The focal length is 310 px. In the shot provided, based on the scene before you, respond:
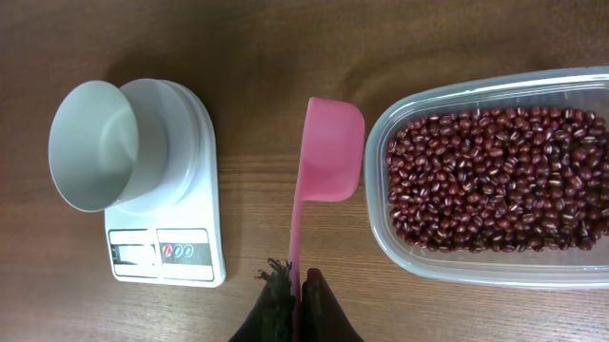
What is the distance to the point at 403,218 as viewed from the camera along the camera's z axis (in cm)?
21.3

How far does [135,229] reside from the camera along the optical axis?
1.124 ft

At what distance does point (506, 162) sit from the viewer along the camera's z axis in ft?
0.637

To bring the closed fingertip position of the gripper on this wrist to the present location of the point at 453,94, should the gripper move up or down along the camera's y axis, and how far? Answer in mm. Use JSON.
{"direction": "up", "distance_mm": 80}

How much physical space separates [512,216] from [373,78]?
0.506 ft

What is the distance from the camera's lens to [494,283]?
17.0 cm

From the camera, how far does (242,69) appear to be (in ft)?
1.065

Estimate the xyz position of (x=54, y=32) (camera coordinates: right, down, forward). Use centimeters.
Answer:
(-35.6, -19.9, 44.1)

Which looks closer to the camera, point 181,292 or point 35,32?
point 181,292

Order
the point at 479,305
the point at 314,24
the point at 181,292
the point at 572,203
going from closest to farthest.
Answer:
1. the point at 572,203
2. the point at 479,305
3. the point at 314,24
4. the point at 181,292

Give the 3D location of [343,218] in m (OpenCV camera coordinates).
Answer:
(0.037, 0.043, 0.280)

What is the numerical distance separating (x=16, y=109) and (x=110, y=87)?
32.5cm

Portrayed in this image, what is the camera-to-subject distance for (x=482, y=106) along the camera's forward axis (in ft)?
0.642

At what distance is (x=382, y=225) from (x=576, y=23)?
0.685 ft

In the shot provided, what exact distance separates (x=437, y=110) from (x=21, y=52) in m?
0.598

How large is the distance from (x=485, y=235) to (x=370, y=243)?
0.096 m

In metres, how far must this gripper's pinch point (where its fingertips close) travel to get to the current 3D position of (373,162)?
0.121

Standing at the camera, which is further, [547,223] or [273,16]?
[273,16]

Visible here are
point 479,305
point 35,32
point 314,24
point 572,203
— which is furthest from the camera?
point 35,32

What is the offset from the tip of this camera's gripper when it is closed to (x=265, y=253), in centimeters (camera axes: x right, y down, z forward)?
(-3.6, 4.7, 21.3)

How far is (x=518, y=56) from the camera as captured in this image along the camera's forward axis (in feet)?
0.775

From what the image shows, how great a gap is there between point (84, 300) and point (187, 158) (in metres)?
0.270

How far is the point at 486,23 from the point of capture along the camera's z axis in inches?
9.64

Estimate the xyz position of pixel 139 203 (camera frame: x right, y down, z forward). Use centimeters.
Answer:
(-16.8, 3.4, 31.7)

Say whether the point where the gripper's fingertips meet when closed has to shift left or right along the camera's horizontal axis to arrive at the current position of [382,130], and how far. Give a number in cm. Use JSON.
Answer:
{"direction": "right", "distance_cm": 5.2}

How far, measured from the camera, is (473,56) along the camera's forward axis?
0.811 feet
